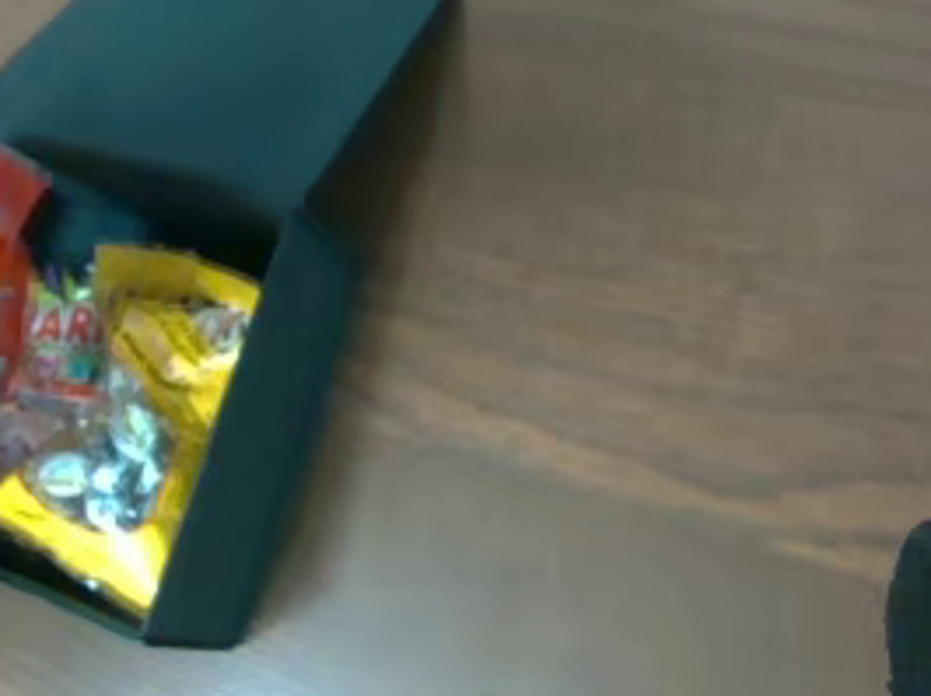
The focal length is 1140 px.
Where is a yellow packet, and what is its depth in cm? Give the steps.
Pixel: (173, 302)
Edge pixels: (63, 567), (182, 257)
Size in pixels = sqrt((182 - 63)^2 + (567 - 257)^2) = 332 px
True size ≈ 14.3 cm
Distance from the camera = focal length * true size / size in pixels = 1140 * 14.3 / 332 = 49.1 cm
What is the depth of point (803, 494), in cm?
43.6
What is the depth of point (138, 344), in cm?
49.4
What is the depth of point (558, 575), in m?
0.457
